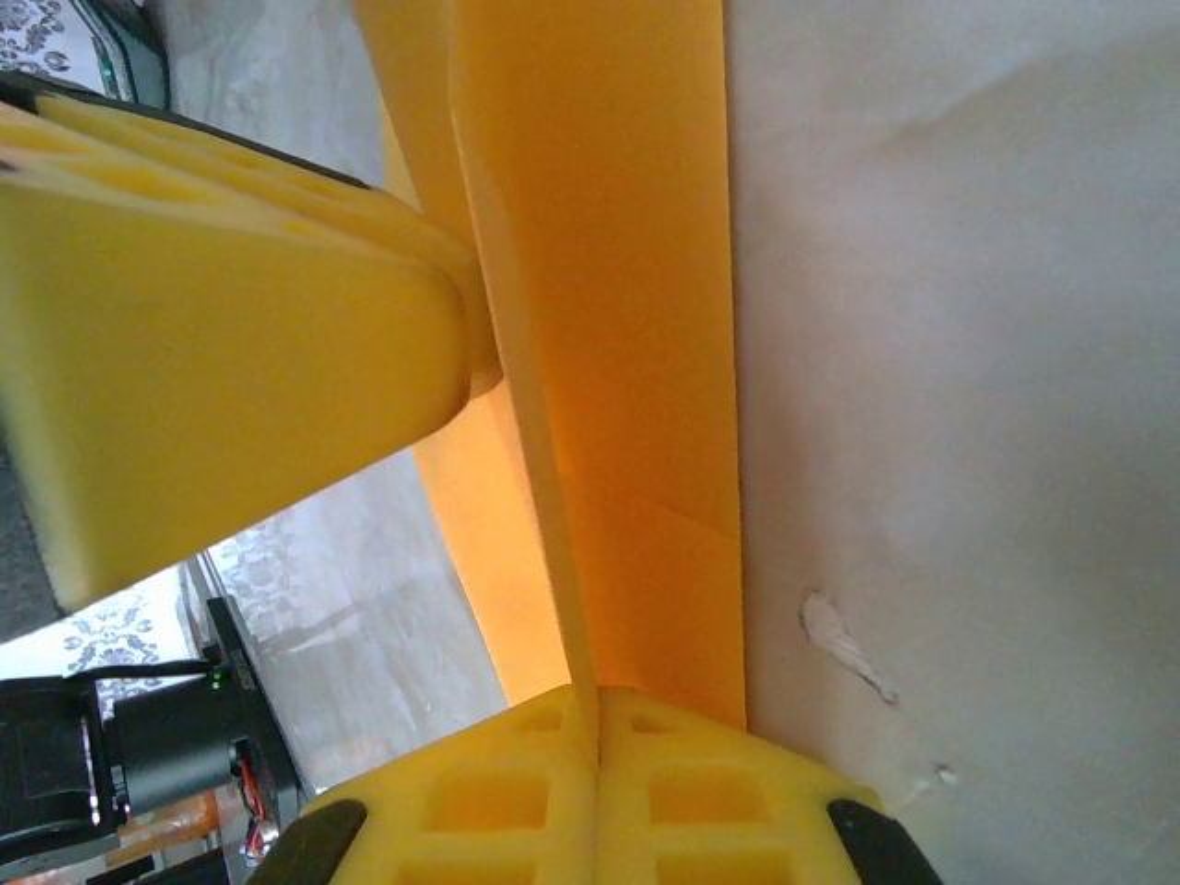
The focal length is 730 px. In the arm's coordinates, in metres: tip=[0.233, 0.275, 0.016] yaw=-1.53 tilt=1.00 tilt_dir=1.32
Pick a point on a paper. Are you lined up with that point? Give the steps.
Paper: pixel (627, 277)
Spot straight below the gripper: (645, 704)
Gap right in the image ≈ 0.002 m
Gap up in the image ≈ 0.056 m
Image right, in the arm's axes = (cos(yaw), sin(yaw)) = (cos(-1.53), sin(-1.53)) = (0.041, -0.999)
Image up, in the arm's axes = (-sin(yaw), cos(yaw)) = (0.999, 0.041)
Move = gap right * image right + gap up * image up = 0.002 * (0.041, -0.999) + 0.056 * (0.999, 0.041) = (0.056, 0.000) m
New position = tip + move = (0.233, 0.275) + (0.056, 0.000) = (0.289, 0.275) m
Distance to move = sqrt(0.056^2 + 0.000^2) = 0.056 m
Lined up (within 0.02 m)? 0.056 >= 0.02, so no
